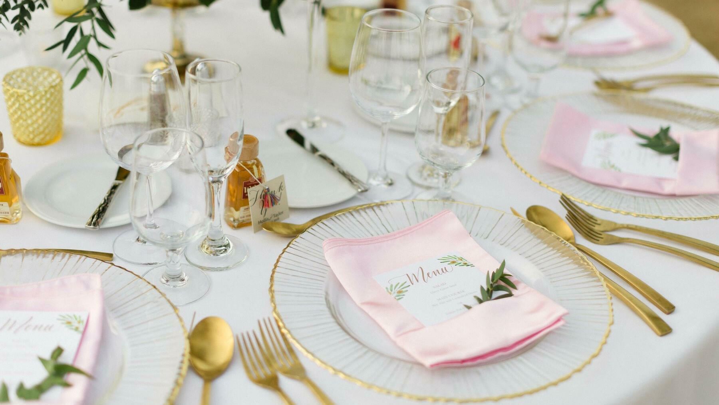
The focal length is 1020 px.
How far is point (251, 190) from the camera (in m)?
1.077
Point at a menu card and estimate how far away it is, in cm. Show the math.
Position in the image: (434, 286)
Opposite edges: (380, 285), (483, 283)
Span in pixels = sqrt((483 - 380)**2 + (285 - 283)**2) = 103 px
True span ~ 10.2 cm
Depth = focal length * true span / span in pixels = 1020 * 10.2 / 103 = 101.0 cm
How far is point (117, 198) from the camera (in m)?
1.130
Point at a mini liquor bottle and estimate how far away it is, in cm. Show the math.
Position in the image: (243, 183)
Opposite edges: (233, 227), (254, 136)
Span in pixels = sqrt((254 - 233)**2 + (227 - 136)**2) = 93 px
True span ~ 10.0 cm
Depth = focal length * true span / span in pixels = 1020 * 10.0 / 93 = 109.7 cm
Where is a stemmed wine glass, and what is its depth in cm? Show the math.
Position in the image: (134, 118)
Opposite edges: (132, 262), (141, 49)
Span in pixels = sqrt((141 - 132)**2 + (262 - 49)**2) = 213 px
True span ~ 21.5 cm
Depth = focal length * true span / span in pixels = 1020 * 21.5 / 213 = 103.0 cm
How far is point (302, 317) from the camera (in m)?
0.953
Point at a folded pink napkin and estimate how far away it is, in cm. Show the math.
Position in the image: (443, 293)
Opposite edges: (323, 245), (541, 336)
Span in pixels = sqrt((541 - 323)**2 + (336 - 245)**2) = 236 px
True span ~ 22.7 cm
Depth = focal length * true span / span in pixels = 1020 * 22.7 / 236 = 98.1 cm
